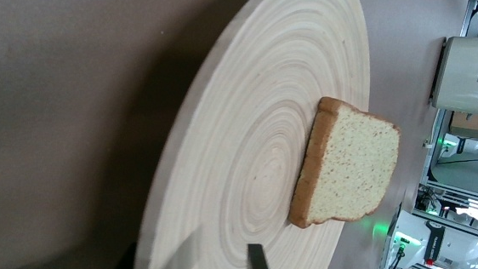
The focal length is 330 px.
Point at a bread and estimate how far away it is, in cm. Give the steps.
Pixel: (352, 152)
Edge pixels: (333, 219), (363, 112)
Span in pixels = sqrt((363 - 333)^2 + (219 - 112)^2) = 111 px
Real span: about 10.1 cm
Distance from the camera = focal length * real span / span in pixels = 330 * 10.1 / 111 = 30.0 cm
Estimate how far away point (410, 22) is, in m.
0.60
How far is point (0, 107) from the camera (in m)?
0.11
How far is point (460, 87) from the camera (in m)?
1.09
